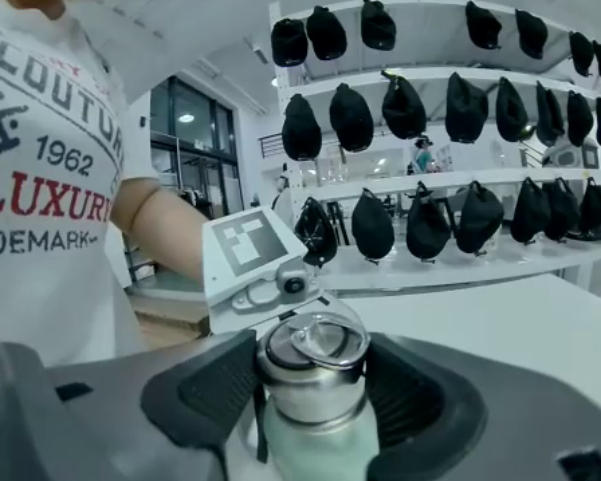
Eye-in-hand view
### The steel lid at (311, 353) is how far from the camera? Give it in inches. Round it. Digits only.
3

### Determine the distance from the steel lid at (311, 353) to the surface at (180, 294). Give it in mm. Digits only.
2338

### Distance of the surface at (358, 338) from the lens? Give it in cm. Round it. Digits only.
9

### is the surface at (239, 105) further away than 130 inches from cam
yes

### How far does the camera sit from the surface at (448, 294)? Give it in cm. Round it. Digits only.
34

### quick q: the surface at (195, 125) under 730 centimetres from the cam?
yes

